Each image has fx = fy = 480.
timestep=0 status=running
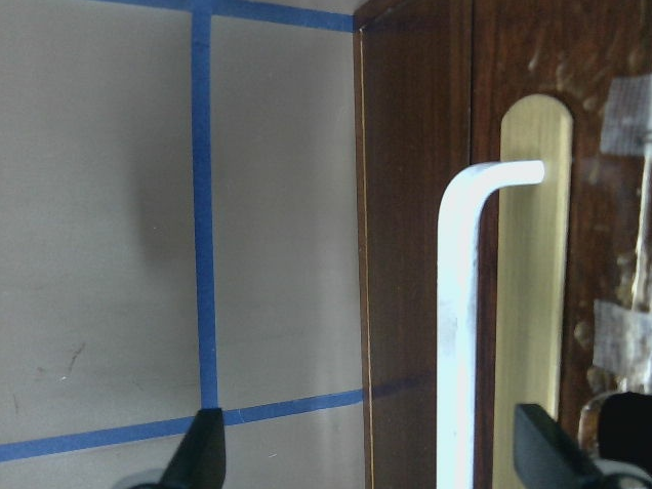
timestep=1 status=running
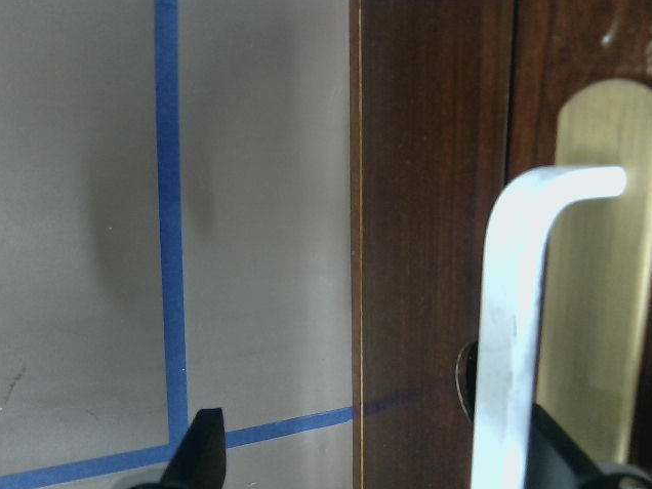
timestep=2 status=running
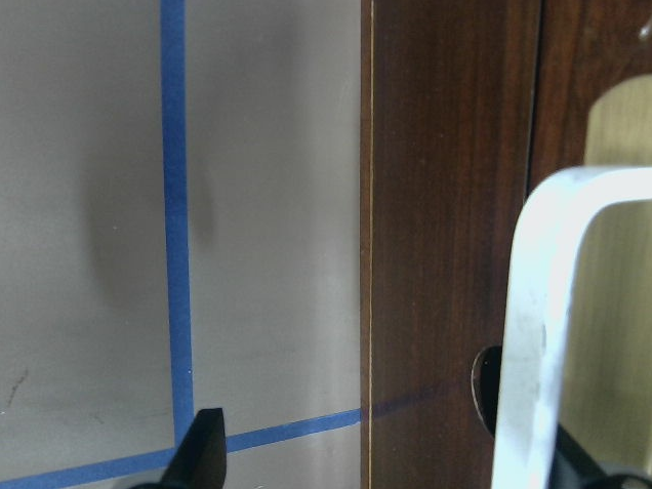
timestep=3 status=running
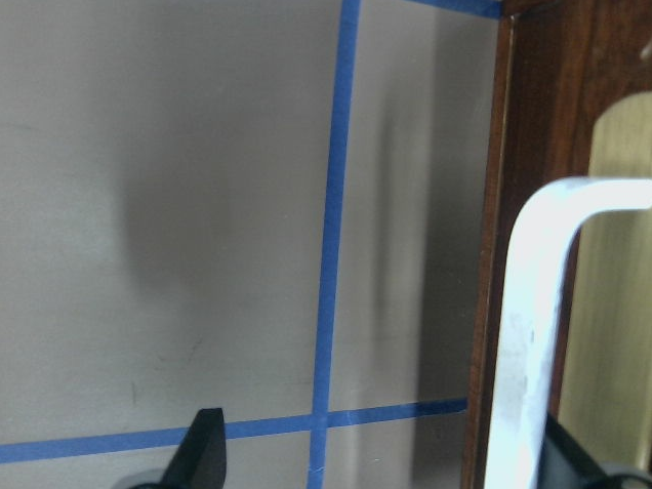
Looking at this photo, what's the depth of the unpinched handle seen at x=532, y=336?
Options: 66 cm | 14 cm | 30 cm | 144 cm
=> 14 cm
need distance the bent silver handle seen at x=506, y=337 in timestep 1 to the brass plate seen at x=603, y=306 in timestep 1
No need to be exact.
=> 3 cm
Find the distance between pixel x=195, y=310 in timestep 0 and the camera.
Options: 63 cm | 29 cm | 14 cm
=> 29 cm
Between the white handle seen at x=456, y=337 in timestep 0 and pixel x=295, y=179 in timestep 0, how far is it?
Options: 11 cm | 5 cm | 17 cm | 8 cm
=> 17 cm
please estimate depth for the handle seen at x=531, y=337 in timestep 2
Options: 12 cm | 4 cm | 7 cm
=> 12 cm
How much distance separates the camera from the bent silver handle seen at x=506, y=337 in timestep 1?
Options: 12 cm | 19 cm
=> 12 cm
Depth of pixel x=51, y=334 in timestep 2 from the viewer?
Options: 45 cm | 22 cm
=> 22 cm
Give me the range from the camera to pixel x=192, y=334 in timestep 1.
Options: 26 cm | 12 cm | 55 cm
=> 26 cm
